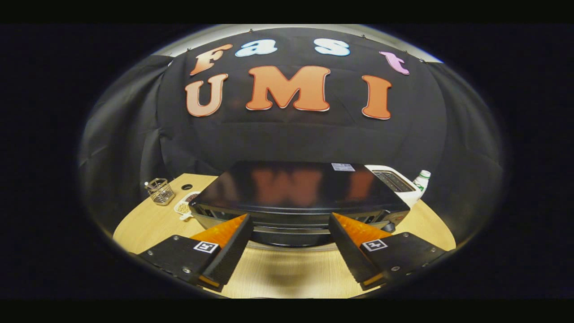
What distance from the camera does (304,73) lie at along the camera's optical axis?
512 mm

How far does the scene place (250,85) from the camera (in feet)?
1.835

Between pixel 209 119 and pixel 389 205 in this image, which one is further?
pixel 209 119

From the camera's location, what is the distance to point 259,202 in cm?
21.5

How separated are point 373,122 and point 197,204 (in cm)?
73.9

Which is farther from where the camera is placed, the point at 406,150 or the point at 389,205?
the point at 406,150

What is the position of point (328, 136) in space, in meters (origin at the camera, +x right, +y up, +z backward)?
(0.171, 0.162, -0.643)

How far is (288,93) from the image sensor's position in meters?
0.565

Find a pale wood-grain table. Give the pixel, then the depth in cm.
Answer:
(287, 273), 23.6 cm

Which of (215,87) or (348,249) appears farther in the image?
(215,87)

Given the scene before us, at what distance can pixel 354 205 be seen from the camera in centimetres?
21.0

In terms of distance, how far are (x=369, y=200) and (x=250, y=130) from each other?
2.011 feet

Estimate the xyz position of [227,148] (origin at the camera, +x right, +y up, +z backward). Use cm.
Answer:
(-33.2, 11.6, -72.0)

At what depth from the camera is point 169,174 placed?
2.841ft

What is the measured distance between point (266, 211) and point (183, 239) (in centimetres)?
13.2

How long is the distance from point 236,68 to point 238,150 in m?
0.493

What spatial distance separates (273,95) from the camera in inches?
22.69

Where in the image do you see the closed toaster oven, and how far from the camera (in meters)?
[298, 199], 0.229 meters

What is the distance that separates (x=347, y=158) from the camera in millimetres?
681
